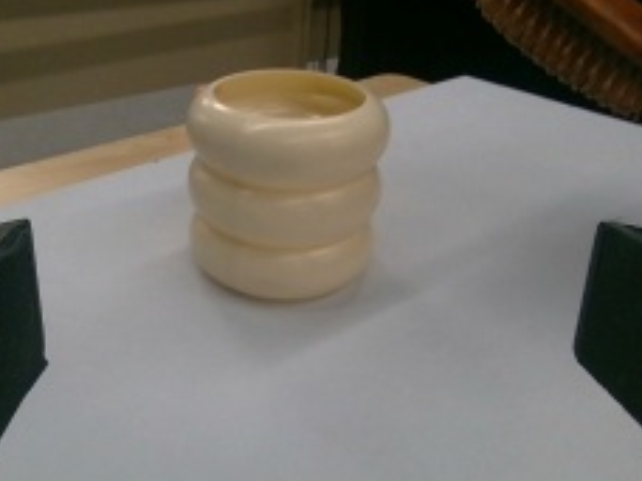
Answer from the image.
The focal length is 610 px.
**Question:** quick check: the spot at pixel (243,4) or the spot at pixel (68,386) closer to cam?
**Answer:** the spot at pixel (68,386)

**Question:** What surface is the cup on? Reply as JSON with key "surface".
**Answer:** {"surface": "flat white surface"}

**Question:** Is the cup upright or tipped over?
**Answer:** Upright

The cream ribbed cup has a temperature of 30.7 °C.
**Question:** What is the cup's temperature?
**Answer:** 30.7 °C

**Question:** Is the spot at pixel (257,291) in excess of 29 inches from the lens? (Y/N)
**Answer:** N

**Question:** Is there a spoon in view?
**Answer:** No, there is no spoon in view.

